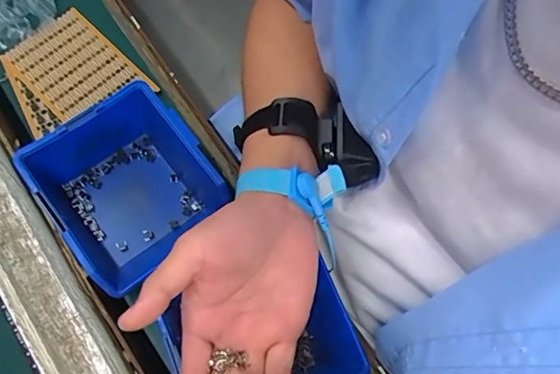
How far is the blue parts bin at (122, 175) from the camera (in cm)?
39.7
